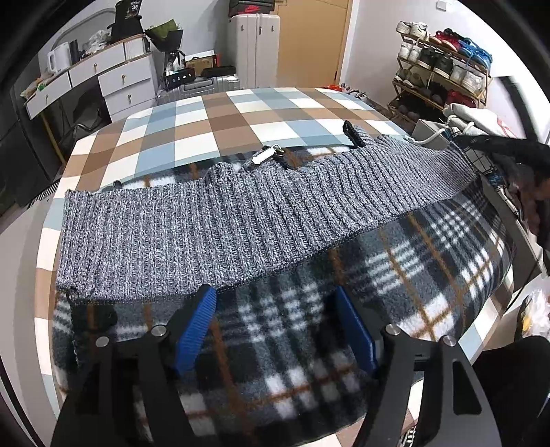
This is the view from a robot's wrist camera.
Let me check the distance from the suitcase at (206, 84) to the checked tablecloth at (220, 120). Approx. 0.753 m
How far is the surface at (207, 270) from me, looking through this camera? Approx. 0.117 m
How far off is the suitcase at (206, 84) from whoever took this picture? Approx. 0.807 m
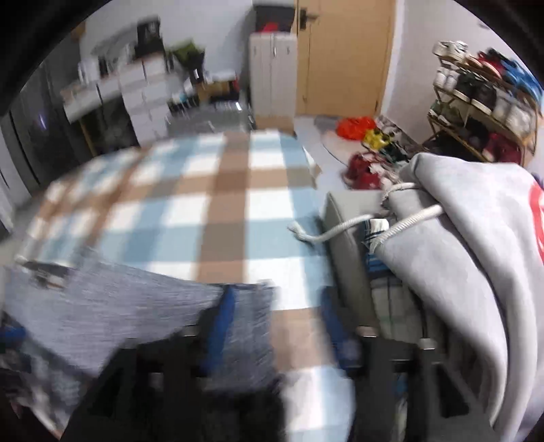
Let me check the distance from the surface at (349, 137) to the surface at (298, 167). Approx. 1.091 m
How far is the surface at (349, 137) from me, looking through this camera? Approx. 1.221 m
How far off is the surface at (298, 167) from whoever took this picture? Approx. 0.359 m
